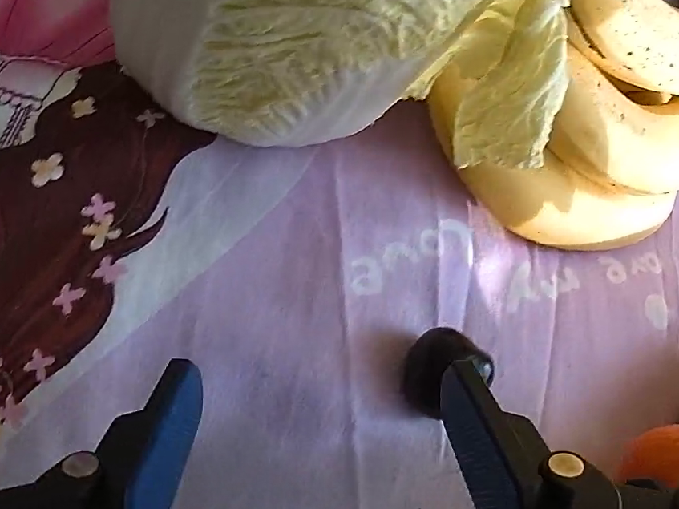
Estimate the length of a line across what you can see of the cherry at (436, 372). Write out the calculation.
True size ≈ 2.9 cm
Endpoints: (402, 396), (476, 345)
Size in pixels = √((476 - 402)² + (396 - 345)²) = 90 px
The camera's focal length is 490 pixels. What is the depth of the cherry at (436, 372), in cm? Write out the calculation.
Distance from the camera = focal length · true size / size in pixels = 490 · 2.9 / 90 = 15.8 cm
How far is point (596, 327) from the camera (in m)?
0.19
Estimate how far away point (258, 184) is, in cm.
17.8
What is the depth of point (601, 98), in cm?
15.1
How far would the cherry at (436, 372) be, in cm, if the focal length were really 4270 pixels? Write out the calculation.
Distance from the camera = focal length · true size / size in pixels = 4270 · 2.9 / 90 = 137.6 cm
